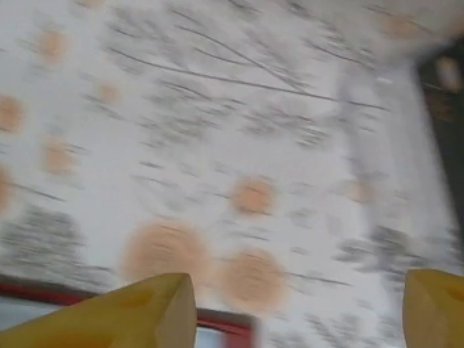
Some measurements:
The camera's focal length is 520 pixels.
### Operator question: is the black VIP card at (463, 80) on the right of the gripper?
Yep

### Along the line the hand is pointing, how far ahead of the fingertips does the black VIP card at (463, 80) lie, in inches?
3.5

